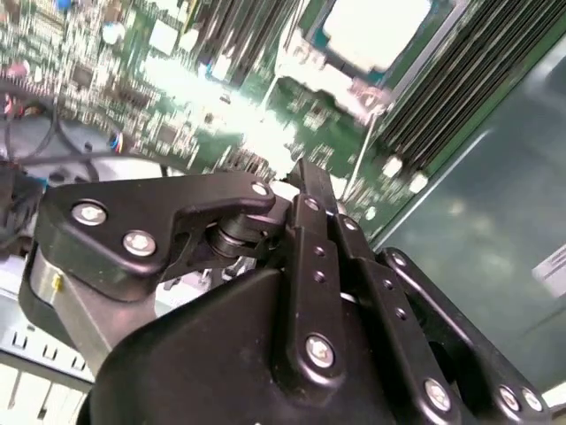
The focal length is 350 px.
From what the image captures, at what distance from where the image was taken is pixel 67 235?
0.064 meters

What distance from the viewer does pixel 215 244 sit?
0.109 meters

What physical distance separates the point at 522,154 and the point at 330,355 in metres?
0.171

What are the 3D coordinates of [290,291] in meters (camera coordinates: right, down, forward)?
(0.002, 0.017, 0.075)

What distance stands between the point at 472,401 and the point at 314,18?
18.2 centimetres

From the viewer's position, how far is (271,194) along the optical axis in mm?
115

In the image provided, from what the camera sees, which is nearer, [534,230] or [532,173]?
[532,173]

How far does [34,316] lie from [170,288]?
0.360 ft

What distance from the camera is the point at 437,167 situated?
22.7 cm

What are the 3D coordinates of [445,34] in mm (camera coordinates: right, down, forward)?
(88, -95, 187)

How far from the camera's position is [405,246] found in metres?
0.238

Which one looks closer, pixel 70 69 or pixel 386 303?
pixel 386 303

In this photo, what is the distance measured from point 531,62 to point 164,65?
0.208 meters

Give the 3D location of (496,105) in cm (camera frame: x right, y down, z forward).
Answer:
(12.7, -6.2, 20.6)

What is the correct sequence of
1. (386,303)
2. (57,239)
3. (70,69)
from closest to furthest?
(57,239)
(386,303)
(70,69)

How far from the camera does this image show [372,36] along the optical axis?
0.183m

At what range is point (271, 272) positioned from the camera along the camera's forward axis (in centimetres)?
8.9

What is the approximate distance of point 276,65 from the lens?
20.0cm

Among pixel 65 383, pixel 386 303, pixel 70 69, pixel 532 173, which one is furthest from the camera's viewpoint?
pixel 65 383

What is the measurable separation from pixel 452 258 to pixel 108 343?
0.779ft

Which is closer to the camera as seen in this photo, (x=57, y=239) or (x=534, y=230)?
(x=57, y=239)

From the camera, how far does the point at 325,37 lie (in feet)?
0.613

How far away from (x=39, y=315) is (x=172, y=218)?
0.119 feet
